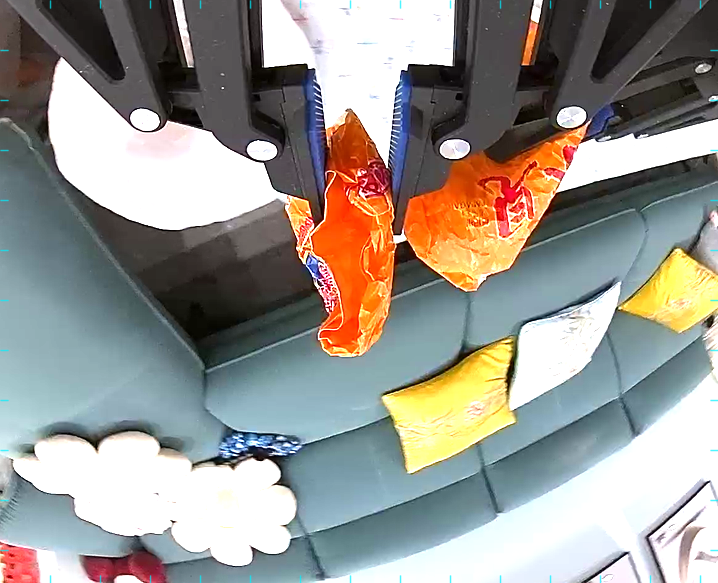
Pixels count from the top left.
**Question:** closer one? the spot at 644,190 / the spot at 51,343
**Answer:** spot at 51,343

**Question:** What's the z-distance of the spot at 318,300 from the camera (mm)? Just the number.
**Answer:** 977

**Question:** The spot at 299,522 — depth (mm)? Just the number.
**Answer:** 1233

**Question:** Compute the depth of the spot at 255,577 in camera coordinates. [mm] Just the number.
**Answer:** 1146

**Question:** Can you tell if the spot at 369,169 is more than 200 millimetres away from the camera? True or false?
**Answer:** false

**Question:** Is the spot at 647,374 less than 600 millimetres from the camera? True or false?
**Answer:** false

